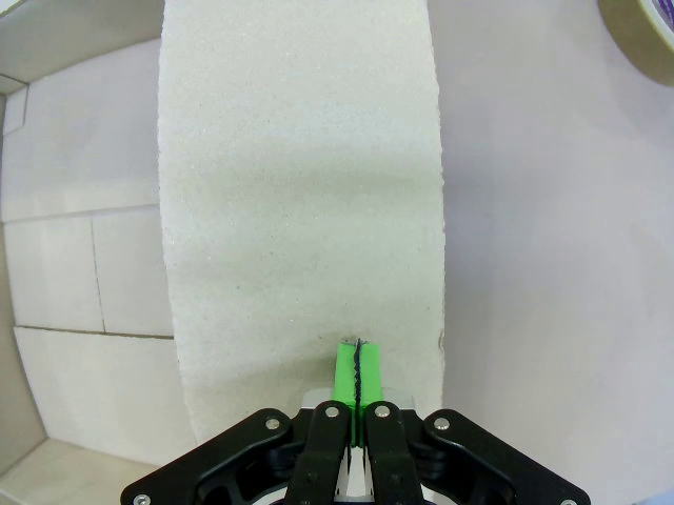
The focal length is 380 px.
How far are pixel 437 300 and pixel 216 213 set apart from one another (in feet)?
0.30

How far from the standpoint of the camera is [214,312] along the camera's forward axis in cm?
14.5

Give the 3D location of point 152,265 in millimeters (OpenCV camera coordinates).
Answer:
(-133, 3, 244)

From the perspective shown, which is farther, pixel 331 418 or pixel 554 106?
pixel 554 106

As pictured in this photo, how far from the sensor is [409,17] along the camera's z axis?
124mm

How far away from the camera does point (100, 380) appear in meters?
0.26

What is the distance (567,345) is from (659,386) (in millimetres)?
126

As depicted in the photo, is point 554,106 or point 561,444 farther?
point 561,444

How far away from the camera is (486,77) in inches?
8.52

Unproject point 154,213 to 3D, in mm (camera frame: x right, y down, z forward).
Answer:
(-129, -33, 239)

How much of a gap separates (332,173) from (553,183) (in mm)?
167

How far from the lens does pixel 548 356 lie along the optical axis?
241 mm

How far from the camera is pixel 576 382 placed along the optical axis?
242 mm

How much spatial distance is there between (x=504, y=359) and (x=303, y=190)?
18.8cm

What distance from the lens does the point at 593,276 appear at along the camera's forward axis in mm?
231

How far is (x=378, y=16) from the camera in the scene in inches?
4.89

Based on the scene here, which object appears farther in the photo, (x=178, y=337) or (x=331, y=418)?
(x=178, y=337)

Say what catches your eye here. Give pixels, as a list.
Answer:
- tape roll [642,37]
